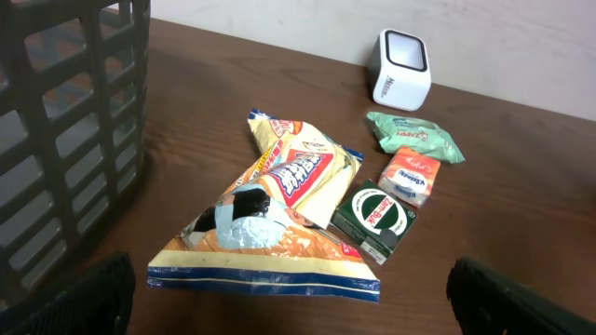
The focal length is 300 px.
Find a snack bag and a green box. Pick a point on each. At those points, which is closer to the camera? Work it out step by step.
Snack bag: pixel (400, 131), depth ≈ 38.8 cm
Green box: pixel (373, 218), depth ≈ 28.0 cm
Comparison: 28.0 < 38.8
Closer: green box
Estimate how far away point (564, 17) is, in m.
0.535
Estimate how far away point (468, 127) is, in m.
0.516
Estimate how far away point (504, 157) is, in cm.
47.2
